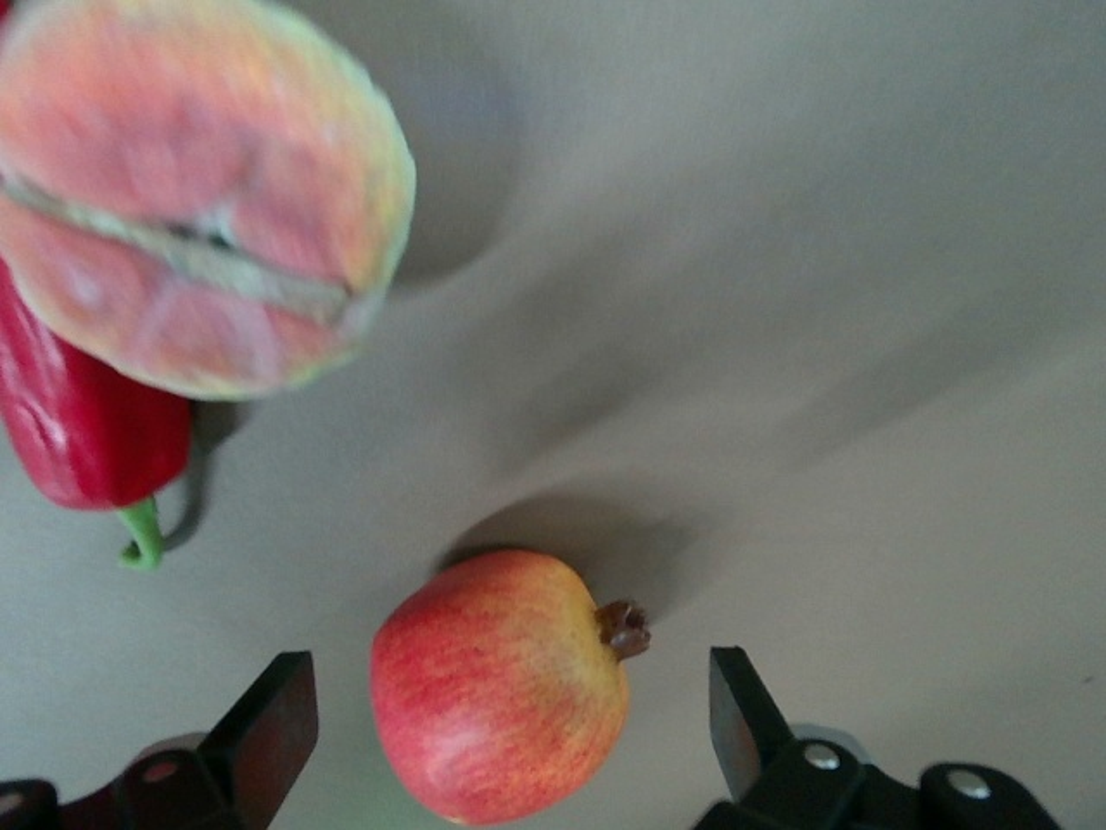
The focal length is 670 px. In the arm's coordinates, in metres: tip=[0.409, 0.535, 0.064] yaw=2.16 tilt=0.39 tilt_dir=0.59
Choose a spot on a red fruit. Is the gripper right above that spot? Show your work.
Red fruit: at (496, 675)
Going straight down, the gripper lands at: (518, 564)
Offset right in the picture ≈ -0.004 m
Offset up in the picture ≈ -0.010 m
Picture right, in the arm's axes = (cos(yaw), sin(yaw)) = (cos(2.16), sin(2.16)) = (-0.556, 0.831)
Picture up, in the arm's axes = (-sin(yaw), cos(yaw)) = (-0.831, -0.556)
Move = offset right × picture right + offset up × picture up = -0.004 × (-0.556, 0.831) + (-0.010) × (-0.831, -0.556) = (0.011, 0.002) m
Goal = tip + move = (0.409, 0.535) + (0.011, 0.002) = (0.420, 0.537) m
Distance to move = √(0.011² + 0.002²) = 0.011 m
Lined up (within 0.02 m)? 0.011 < 0.02, so yes
